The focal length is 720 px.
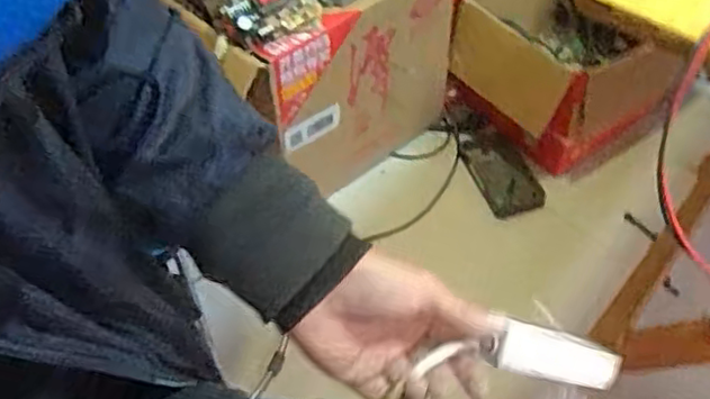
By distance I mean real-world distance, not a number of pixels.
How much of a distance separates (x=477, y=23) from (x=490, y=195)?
246mm

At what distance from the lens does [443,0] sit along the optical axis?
3.197 ft

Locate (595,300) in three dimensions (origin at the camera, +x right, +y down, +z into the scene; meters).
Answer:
(0.318, 0.133, 0.916)

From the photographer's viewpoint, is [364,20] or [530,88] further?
[530,88]

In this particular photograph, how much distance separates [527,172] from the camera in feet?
3.548

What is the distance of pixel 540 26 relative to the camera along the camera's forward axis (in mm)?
1185

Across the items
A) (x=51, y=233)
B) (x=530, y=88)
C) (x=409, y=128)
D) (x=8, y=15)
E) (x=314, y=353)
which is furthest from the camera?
(x=409, y=128)

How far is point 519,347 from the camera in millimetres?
486

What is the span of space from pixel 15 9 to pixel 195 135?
0.719 feet

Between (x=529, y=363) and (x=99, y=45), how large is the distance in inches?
13.01

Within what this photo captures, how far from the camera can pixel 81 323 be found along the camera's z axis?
331mm

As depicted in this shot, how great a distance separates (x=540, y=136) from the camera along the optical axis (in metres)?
1.034

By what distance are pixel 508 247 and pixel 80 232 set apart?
2.419 feet

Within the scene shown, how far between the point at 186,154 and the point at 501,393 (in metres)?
0.430

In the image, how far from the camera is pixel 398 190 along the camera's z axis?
3.553 ft

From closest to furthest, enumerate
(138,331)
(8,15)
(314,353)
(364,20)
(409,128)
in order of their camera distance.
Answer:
(8,15), (138,331), (314,353), (364,20), (409,128)

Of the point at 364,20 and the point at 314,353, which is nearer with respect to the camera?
the point at 314,353

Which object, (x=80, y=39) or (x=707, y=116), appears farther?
(x=707, y=116)

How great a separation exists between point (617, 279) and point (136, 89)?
72.6 centimetres

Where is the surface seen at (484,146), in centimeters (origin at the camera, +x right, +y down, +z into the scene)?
(20.3, -8.2, 111.6)

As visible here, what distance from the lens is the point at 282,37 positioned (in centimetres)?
84.7

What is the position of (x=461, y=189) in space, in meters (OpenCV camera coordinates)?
(0.162, -0.015, 1.071)

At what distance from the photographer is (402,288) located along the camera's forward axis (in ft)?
1.448
